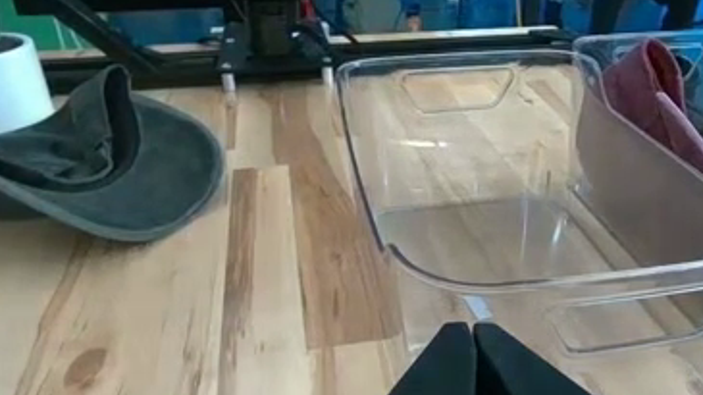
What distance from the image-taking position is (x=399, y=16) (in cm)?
314.8

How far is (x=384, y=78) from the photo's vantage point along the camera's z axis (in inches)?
28.18

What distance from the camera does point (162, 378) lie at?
1.030 ft

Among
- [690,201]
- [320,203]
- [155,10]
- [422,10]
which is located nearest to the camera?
[690,201]

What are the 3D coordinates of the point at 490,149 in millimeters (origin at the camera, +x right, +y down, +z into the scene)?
(122, -42, 538)

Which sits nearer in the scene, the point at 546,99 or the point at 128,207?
the point at 128,207

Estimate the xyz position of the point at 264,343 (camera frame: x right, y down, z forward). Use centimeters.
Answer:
(-4.5, 7.8, 33.2)

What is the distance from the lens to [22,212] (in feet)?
1.481

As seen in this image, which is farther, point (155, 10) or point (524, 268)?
point (155, 10)

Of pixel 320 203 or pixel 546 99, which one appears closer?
pixel 320 203

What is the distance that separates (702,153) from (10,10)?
713mm

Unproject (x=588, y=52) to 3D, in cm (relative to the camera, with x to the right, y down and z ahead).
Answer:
(16.3, -9.9, 41.8)

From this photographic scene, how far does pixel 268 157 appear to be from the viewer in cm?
54.3

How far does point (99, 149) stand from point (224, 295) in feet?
0.691

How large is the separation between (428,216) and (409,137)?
141 mm

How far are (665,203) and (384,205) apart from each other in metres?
0.197

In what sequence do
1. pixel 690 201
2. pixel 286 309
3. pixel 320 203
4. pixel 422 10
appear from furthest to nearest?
pixel 422 10
pixel 320 203
pixel 286 309
pixel 690 201

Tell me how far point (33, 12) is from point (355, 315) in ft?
1.814

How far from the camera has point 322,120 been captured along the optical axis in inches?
24.01

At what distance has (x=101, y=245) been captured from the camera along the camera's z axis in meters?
0.429

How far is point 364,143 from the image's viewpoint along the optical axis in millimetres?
559

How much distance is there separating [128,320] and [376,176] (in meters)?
0.221

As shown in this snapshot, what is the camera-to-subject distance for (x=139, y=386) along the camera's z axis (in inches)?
12.20
